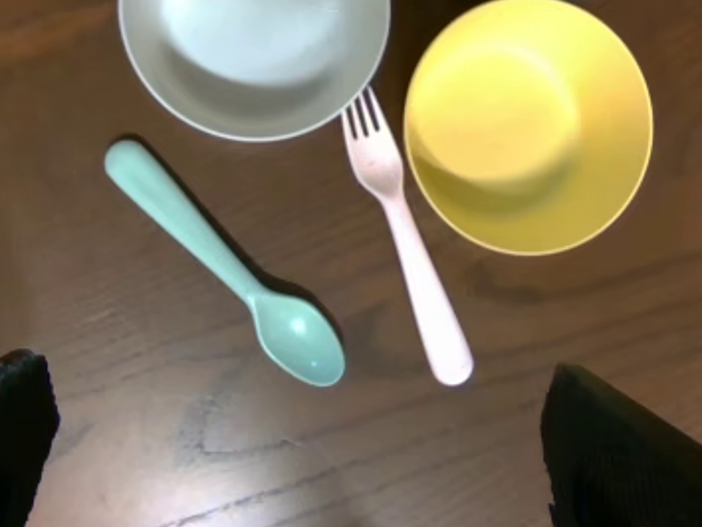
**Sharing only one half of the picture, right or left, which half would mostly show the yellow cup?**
right

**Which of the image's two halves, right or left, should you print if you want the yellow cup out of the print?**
left

